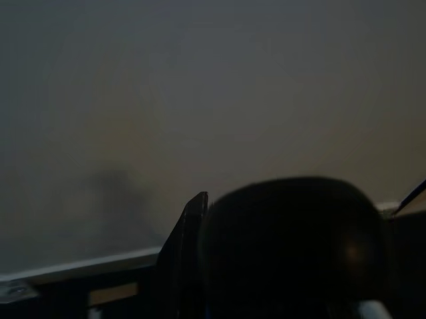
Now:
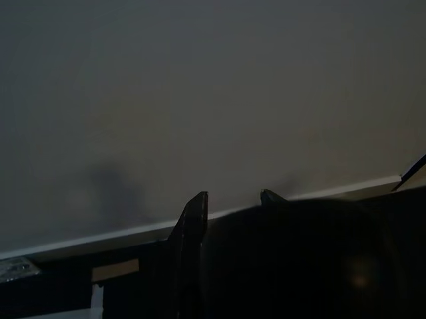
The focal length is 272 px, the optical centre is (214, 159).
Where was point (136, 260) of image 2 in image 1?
[135, 284]
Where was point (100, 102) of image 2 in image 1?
[106, 127]
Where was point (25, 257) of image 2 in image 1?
[23, 280]
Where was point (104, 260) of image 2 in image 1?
[102, 284]
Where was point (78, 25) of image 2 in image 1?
[90, 58]
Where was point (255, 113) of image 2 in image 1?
[253, 138]
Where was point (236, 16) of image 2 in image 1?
[234, 50]
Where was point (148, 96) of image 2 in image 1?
[151, 121]
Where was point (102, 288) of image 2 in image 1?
[99, 312]
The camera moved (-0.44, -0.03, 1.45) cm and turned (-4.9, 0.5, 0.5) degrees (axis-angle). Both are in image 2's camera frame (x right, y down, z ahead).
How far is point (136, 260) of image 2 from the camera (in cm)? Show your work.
Match in image 1: (135, 284)
Lens distortion: small
With the camera's turn undone = (135, 284) rotated by (4.9, -0.5, -0.5) degrees = (136, 258)
Shift in y = 258 - 260 = -2 px, too small to triangulate
Depth: about 66.4 cm
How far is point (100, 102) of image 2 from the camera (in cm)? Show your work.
Match in image 1: (106, 127)
Lens distortion: small
With the camera's turn undone = (106, 127) rotated by (4.9, -0.5, -0.5) degrees = (101, 104)
Shift in y = 104 - 102 = 2 px, too small to triangulate
Depth: about 32.8 cm
